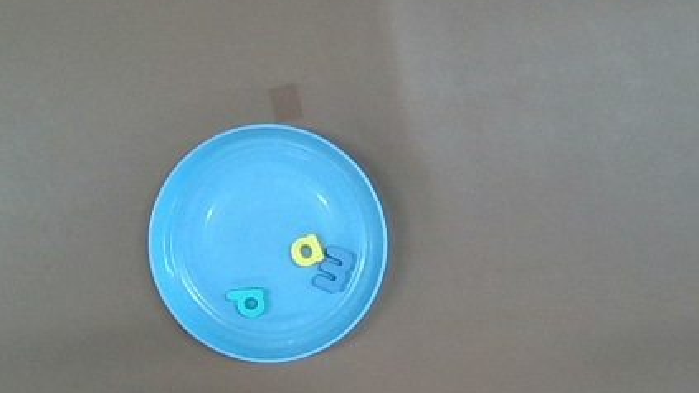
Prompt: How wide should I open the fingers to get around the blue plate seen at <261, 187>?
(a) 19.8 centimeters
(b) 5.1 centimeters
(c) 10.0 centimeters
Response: a

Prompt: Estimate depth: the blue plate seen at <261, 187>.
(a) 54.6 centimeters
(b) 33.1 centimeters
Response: a

